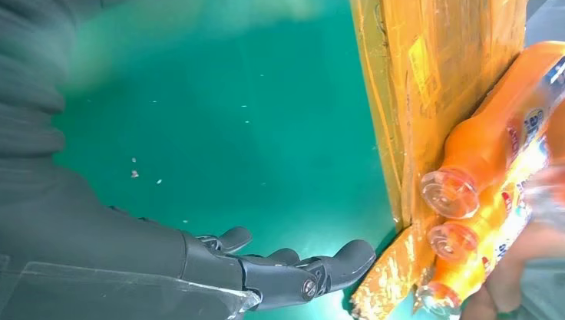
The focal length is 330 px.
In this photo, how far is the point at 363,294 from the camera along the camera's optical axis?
377 mm

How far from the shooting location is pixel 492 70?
0.423 meters

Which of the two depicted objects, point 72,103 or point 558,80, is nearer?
point 72,103

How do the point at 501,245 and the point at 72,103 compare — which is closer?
the point at 72,103

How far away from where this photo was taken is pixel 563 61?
15.85 inches

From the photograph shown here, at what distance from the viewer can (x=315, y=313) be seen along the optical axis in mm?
334

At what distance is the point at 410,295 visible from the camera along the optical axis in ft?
1.628

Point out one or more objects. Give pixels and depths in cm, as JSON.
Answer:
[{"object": "bottle caps", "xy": [451, 193], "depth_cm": 37.1}]

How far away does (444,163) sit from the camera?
400 millimetres

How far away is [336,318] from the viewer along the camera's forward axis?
36.8 centimetres

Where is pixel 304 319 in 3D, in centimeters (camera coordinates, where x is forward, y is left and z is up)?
(32.5, -2.2, -16.1)

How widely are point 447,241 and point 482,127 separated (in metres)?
0.155

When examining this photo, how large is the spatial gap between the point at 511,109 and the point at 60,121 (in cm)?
44.3

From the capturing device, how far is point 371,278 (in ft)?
1.239

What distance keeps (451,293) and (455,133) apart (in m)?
0.237

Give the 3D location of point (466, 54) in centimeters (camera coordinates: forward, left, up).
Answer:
(36.8, -20.6, 11.8)

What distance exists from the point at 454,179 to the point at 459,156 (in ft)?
0.115

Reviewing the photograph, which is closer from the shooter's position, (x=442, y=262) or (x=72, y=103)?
(x=72, y=103)
